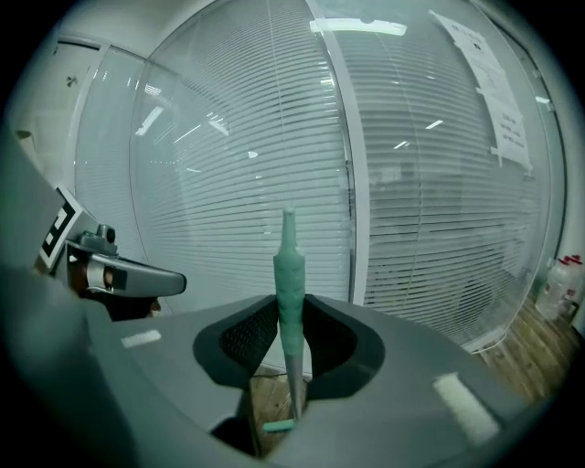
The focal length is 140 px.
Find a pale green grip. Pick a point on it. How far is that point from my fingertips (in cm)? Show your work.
Where the fingertips would meet: at (284, 292), depth ≈ 10.7 cm
Pale green grip: at (289, 262), depth ≈ 9.0 cm
Forward = object depth - fingertip depth = 9.0 - 10.7 = -1.7 cm
Right of the fingertips ≈ 0.5 cm
Down from the fingertips ≈ -2.9 cm
Total distance = √(forward² + right² + down²) = √((-1.7)² + 0.5² + (-2.9)²) = 3.4 cm
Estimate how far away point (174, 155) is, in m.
0.427
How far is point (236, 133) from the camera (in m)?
0.350
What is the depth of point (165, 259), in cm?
61.1
